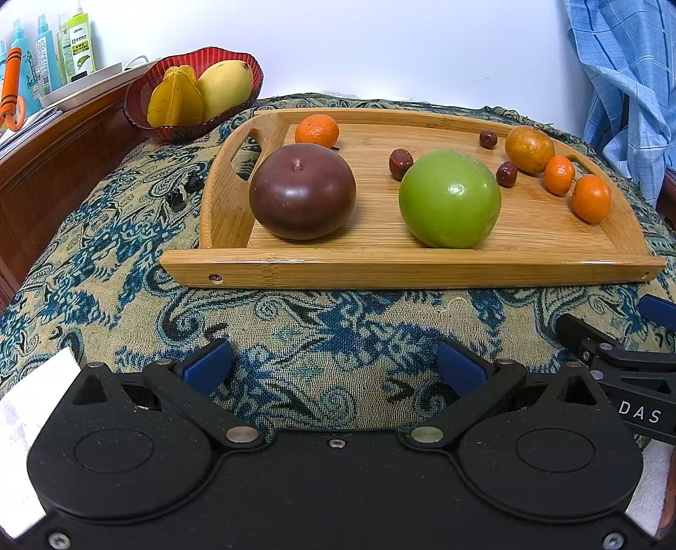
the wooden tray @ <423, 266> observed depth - 15.8 centimeters
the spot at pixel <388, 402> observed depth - 13.5 centimeters
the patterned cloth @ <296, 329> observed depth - 16.0 centimeters
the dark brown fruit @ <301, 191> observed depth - 16.8 centimeters
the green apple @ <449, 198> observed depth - 15.2 centimeters
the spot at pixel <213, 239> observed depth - 17.0 centimeters
